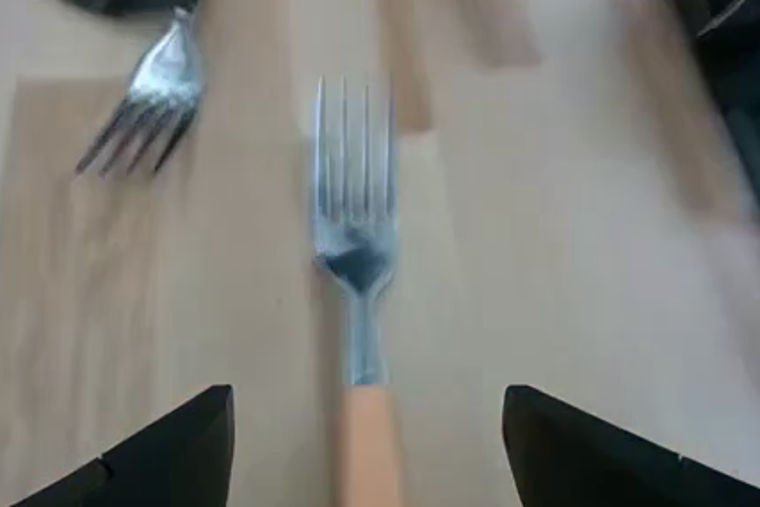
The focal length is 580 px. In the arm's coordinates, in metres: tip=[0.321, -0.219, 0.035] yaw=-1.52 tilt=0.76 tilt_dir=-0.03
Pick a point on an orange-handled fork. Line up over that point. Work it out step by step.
Orange-handled fork: pixel (360, 369)
Spot straight below the gripper: (348, 446)
Gap right in the image ~ 0.004 m
Gap up in the image ~ 0.021 m
Image right, in the arm's axes = (cos(yaw), sin(yaw)) = (cos(-1.52), sin(-1.52)) = (0.051, -0.999)
Image up, in the arm's axes = (-sin(yaw), cos(yaw)) = (0.999, 0.051)
Move = gap right * image right + gap up * image up = 0.004 * (0.051, -0.999) + 0.021 * (0.999, 0.051) = (0.021, -0.003) m
New position = tip + move = (0.321, -0.219) + (0.021, -0.003) = (0.342, -0.222) m
Length of the move = sqrt(0.021**2 + (-0.003)**2) = 0.021 m
Already lined up (within 0.02 m)? 0.021 >= 0.02, so no
